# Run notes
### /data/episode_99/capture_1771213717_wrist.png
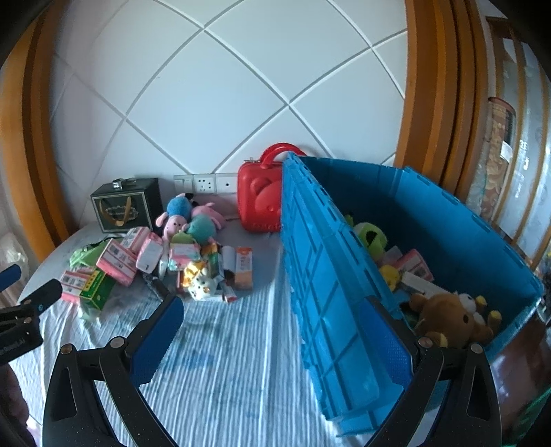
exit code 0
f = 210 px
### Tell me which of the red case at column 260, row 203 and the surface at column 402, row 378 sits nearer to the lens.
The surface at column 402, row 378.

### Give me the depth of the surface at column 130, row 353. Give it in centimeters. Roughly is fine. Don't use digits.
Six centimetres.

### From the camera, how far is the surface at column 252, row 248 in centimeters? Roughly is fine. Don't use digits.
Sixty-seven centimetres.

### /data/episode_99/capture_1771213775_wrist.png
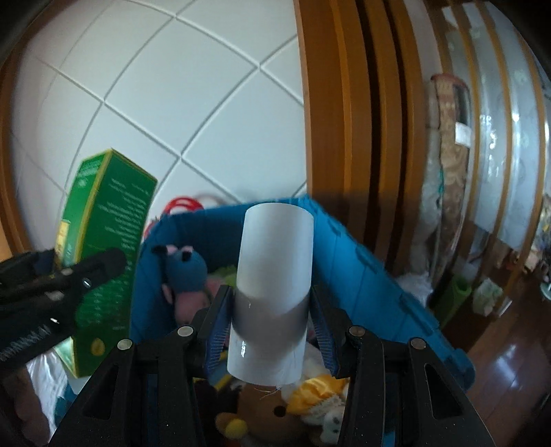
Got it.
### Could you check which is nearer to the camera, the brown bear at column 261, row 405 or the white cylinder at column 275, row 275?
The white cylinder.

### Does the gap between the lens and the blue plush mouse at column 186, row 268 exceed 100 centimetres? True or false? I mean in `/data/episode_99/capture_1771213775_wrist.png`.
False.

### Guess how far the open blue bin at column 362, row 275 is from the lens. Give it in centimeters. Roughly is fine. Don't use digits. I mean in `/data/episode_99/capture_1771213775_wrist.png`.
Thirty-one centimetres.

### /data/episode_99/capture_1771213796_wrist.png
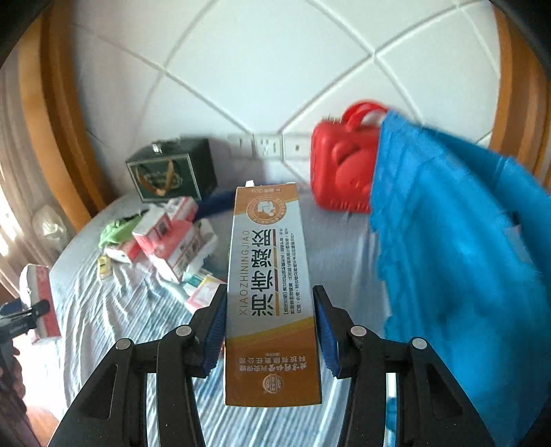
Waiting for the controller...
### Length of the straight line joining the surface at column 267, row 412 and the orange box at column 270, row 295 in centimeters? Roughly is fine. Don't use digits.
Twenty-five centimetres.

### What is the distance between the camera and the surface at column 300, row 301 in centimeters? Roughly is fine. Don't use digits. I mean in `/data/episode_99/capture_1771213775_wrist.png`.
Ten centimetres.

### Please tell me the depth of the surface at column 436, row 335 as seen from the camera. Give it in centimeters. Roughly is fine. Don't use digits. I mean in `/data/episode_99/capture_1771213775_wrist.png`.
Sixteen centimetres.

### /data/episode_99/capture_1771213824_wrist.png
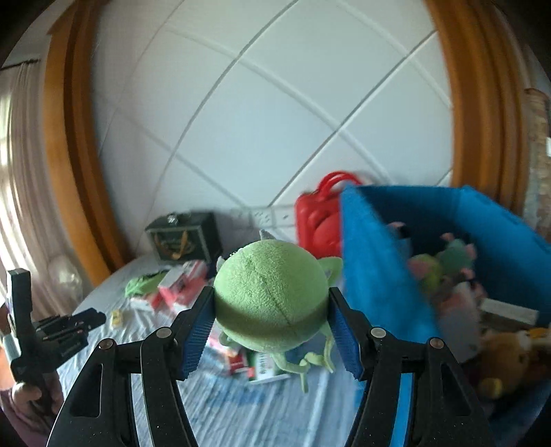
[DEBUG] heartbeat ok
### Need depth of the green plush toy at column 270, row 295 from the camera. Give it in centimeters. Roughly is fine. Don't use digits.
Ten centimetres.

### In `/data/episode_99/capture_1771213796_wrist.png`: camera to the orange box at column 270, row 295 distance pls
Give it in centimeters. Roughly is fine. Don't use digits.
Eleven centimetres.

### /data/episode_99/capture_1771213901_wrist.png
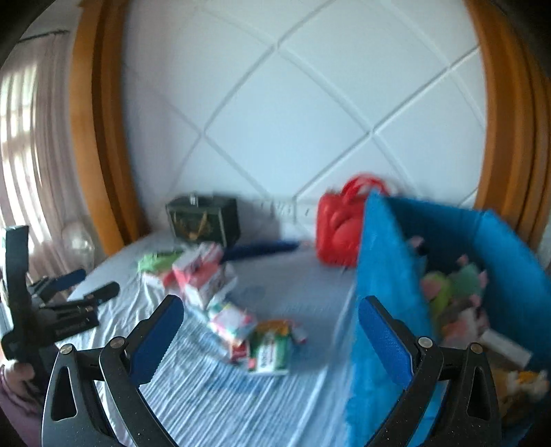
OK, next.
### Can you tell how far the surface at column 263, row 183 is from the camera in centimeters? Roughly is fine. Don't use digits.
Fifty-seven centimetres.

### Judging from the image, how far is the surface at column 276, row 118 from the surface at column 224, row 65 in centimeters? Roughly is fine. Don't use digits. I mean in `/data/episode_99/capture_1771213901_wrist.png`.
Twenty centimetres.

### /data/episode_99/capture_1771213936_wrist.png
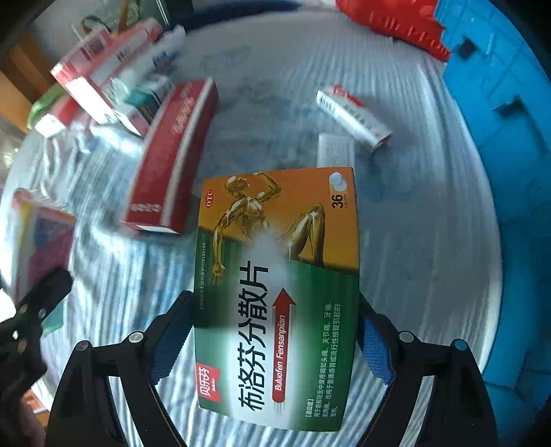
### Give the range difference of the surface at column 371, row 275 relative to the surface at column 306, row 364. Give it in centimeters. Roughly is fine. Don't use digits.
Five centimetres.

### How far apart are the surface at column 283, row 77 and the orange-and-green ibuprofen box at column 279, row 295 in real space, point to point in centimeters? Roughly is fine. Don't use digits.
Twenty-one centimetres.

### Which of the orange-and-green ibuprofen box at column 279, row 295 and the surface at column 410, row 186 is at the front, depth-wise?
The orange-and-green ibuprofen box at column 279, row 295.

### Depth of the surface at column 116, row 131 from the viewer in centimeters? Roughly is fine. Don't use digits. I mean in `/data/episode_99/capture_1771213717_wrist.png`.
Fifty-nine centimetres.

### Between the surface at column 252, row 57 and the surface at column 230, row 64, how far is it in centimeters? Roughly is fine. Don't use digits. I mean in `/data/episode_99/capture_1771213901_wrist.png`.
Six centimetres.

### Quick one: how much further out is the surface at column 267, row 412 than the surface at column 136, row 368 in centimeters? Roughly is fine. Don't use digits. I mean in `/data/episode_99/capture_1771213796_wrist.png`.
Sixteen centimetres.

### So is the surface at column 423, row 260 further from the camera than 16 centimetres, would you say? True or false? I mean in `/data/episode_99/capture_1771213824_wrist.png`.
True.

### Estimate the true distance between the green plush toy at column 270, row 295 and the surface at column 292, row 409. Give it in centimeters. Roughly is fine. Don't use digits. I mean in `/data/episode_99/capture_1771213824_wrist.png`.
Thirty-four centimetres.

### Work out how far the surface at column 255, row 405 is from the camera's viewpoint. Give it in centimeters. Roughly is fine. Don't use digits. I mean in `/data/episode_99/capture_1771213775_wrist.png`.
Twenty-one centimetres.

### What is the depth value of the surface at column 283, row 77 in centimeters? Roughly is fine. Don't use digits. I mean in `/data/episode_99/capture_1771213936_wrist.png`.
Eighteen centimetres.

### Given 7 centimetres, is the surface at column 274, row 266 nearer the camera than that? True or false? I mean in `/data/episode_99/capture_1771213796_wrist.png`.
False.

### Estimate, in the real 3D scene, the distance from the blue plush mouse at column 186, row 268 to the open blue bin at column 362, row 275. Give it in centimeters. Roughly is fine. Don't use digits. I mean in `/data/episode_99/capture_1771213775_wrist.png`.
Thirty-four centimetres.

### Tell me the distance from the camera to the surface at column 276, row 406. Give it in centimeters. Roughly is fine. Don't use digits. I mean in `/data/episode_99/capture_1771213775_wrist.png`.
Twenty centimetres.

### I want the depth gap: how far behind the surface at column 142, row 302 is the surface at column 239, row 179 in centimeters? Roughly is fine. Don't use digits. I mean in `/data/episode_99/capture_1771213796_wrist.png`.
Thirty-five centimetres.

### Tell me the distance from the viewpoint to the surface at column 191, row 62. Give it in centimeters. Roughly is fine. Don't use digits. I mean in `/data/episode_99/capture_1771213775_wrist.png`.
Forty-seven centimetres.

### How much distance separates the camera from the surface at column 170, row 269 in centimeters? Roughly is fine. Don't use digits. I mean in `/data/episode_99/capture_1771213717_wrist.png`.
Fifty-one centimetres.

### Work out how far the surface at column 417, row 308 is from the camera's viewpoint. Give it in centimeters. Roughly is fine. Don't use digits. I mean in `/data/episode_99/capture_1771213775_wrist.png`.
Nineteen centimetres.

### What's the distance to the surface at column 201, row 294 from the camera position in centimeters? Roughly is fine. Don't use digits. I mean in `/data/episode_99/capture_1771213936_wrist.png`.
Ten centimetres.

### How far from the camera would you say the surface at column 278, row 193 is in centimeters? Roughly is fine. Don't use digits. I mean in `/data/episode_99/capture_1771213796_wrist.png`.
Fifteen centimetres.

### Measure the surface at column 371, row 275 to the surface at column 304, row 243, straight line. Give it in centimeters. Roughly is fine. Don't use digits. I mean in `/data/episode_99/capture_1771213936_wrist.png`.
Seven centimetres.

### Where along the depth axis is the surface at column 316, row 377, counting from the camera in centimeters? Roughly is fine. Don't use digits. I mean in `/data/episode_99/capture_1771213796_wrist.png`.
Eight centimetres.

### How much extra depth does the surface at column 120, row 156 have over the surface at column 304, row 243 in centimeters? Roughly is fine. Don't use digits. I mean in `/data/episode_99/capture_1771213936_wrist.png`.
Five centimetres.

